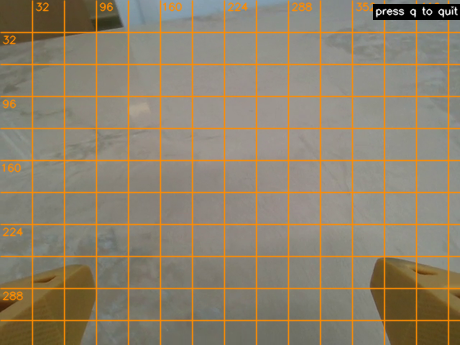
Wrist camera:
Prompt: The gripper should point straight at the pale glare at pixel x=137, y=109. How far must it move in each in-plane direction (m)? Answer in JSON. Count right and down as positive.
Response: {"right_m": -0.09, "down_m": -0.01}

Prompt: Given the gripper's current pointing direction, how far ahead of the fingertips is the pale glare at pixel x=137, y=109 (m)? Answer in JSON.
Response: {"answer_m": 0.19}

